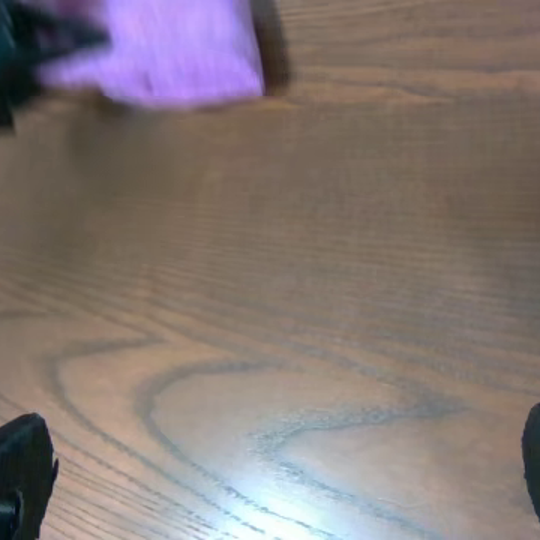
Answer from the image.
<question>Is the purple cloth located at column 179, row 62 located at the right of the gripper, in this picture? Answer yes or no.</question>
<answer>no</answer>
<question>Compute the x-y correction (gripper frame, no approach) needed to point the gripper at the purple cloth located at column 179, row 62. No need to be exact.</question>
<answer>0.07 meters to the left; 0.06 meters up</answer>
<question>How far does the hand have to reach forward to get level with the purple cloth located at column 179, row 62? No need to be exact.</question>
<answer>around 0.28 meters</answer>
